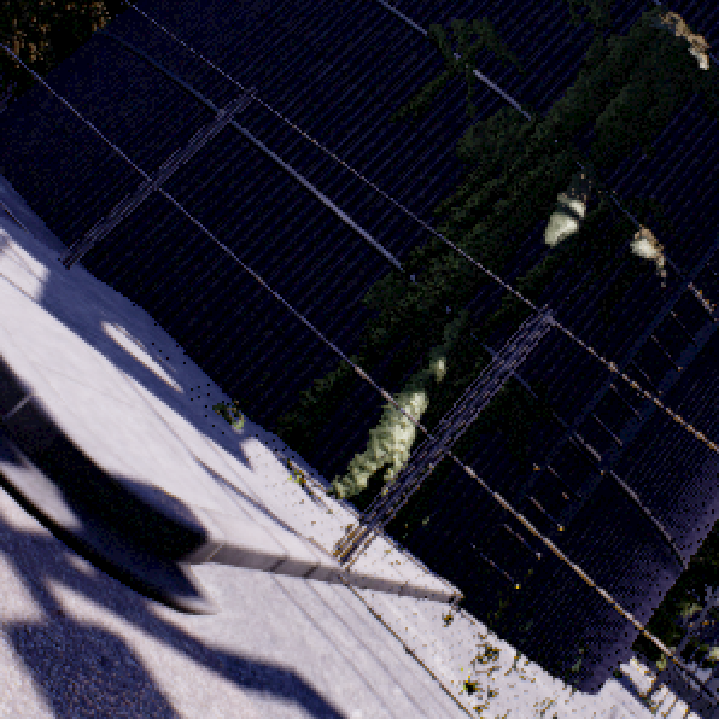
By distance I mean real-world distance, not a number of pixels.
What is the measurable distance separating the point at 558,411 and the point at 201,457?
6551mm

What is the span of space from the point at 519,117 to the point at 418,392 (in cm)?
453

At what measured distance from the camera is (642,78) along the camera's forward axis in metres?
11.3

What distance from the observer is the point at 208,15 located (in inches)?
522

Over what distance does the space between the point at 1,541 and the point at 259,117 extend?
9081mm

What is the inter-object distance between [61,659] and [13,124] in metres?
13.0

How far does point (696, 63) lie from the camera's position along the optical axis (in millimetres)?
11339

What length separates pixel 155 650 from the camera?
4398 mm

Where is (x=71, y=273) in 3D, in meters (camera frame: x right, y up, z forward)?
(-3.20, 1.08, 9.57)

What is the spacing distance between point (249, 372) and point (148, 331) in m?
1.61

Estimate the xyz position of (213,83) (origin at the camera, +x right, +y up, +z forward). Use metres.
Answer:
(-2.33, 4.50, 12.48)

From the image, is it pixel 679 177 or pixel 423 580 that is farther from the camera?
pixel 679 177

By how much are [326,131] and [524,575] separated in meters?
7.05

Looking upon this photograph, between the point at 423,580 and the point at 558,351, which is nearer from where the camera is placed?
the point at 423,580

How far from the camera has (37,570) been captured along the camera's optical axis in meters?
4.17

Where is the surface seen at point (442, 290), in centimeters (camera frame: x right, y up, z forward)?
(124, 103, 1123)

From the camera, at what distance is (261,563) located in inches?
244

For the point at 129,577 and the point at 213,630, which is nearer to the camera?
the point at 129,577

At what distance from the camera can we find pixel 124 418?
620 centimetres

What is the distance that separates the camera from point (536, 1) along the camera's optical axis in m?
11.5

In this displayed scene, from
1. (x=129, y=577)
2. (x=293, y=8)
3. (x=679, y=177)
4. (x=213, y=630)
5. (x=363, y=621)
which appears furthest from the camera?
(x=293, y=8)

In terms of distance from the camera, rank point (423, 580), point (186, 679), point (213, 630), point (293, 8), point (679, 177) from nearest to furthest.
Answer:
point (186, 679) → point (213, 630) → point (423, 580) → point (679, 177) → point (293, 8)

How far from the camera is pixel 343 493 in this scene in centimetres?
934
